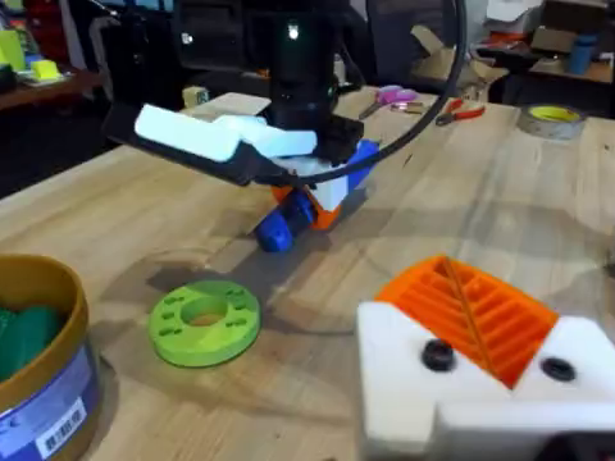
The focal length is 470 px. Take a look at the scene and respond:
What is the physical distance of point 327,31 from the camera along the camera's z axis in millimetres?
339

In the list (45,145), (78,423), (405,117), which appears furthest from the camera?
(45,145)

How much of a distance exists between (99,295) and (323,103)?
0.889 feet

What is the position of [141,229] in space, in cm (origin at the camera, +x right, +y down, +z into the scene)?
(-18.6, -0.1, 53.8)

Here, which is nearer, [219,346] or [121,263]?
[219,346]

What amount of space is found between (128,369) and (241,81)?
618 millimetres

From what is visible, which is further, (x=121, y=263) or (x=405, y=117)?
(x=405, y=117)

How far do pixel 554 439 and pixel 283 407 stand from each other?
274 mm

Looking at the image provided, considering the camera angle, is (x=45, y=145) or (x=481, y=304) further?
(x=45, y=145)

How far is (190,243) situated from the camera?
1.683 feet

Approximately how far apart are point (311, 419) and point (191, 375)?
100 millimetres

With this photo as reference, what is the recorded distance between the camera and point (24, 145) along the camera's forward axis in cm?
293.2

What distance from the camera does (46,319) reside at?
1.002 ft

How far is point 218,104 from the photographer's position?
0.75 metres

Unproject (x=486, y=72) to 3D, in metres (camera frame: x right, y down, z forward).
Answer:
(0.887, -0.784, 2.271)

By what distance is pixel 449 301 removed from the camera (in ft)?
0.45

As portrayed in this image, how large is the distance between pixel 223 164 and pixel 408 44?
6.311 ft

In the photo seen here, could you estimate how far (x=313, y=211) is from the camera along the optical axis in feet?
1.62

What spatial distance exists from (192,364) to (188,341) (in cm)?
1.8

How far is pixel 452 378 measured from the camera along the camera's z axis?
0.10 metres

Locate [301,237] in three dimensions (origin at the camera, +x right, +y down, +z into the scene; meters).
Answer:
(-0.006, 0.008, 0.517)

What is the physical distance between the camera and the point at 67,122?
10.721 feet

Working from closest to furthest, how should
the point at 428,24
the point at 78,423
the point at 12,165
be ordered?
the point at 78,423
the point at 428,24
the point at 12,165
